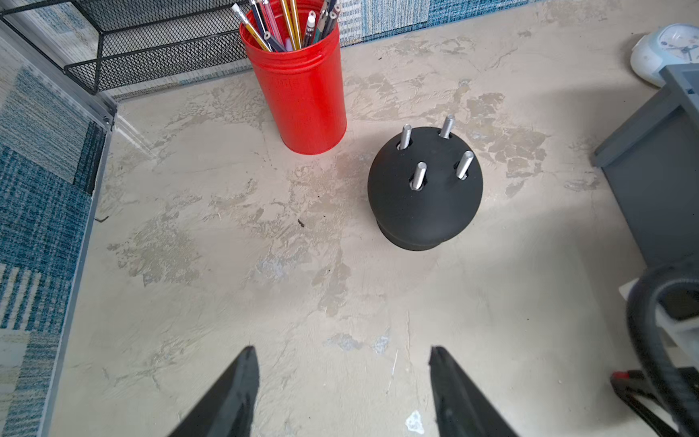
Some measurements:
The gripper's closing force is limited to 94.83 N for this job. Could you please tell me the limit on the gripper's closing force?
The gripper's closing force is limited to 94.83 N.
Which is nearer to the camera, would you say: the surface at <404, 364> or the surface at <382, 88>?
The surface at <404, 364>.
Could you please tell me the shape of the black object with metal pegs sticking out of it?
Round and domed
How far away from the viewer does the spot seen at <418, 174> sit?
22.4 cm.
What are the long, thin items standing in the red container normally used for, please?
Writing or drawing
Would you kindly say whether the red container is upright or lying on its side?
The red container is standing upright.
